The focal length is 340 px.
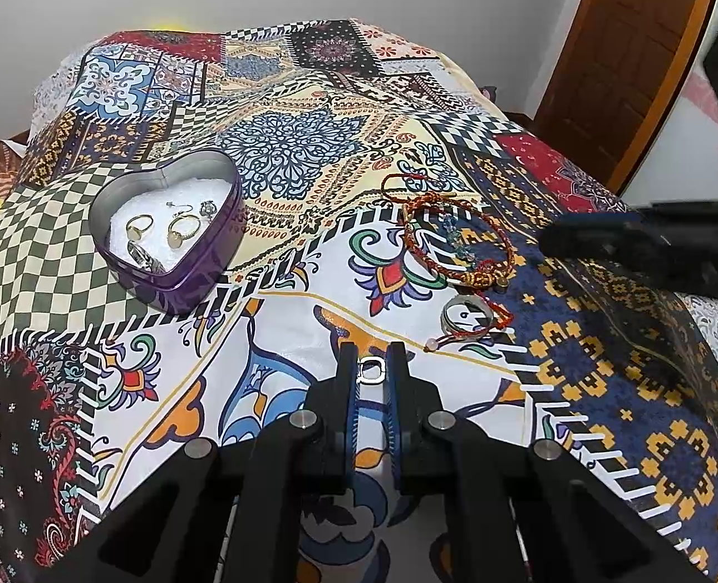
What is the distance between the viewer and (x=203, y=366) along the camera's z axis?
0.147 meters

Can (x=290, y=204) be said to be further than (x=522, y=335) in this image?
Yes

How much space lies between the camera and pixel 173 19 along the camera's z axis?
807 millimetres

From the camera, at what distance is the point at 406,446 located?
7.5cm

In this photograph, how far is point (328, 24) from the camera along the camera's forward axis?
572mm

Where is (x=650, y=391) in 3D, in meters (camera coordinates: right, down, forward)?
(0.124, 0.047, 0.103)

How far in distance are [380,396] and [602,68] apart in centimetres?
209.1

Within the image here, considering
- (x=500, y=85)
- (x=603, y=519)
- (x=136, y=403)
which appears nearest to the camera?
(x=603, y=519)

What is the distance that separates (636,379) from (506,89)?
214.5 cm

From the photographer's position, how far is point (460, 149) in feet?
0.801

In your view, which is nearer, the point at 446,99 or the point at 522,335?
the point at 522,335

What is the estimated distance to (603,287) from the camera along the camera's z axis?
16.4 cm

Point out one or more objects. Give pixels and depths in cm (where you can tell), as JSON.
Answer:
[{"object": "small silver ring", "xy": [371, 370]}, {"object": "red cord", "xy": [504, 316]}, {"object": "patterned bedspread", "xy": [318, 132], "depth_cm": 25.6}, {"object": "purple heart-shaped tin", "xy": [173, 227], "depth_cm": 17.0}, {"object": "wooden door", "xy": [640, 38]}]

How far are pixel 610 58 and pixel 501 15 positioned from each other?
0.647 metres

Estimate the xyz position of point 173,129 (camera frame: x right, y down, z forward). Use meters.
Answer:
(-0.225, -0.187, 0.331)

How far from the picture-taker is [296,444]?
73 mm

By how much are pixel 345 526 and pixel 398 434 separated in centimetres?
3.7

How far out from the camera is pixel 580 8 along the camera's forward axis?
1113 millimetres
